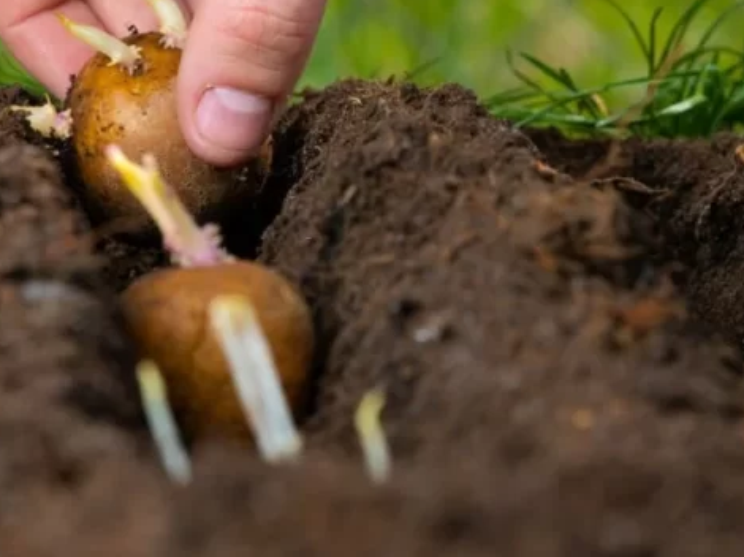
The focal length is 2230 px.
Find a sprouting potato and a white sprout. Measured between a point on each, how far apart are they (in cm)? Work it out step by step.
Sprouting potato: at (192, 320), depth ≈ 35.2 cm
White sprout: at (255, 377), depth ≈ 32.3 cm
Offset in the image plane ≈ 1.2 cm
Depth offset = 35.2 − 32.3 = 2.9 cm
Total distance = √(offset in the image plane² + depth offset²) = √(1.2² + 2.9²) = 3.1 cm
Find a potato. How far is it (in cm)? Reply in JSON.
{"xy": [140, 122], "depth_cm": 43.5}
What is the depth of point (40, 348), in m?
0.322
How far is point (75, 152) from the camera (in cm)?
44.3
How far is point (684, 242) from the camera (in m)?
0.482
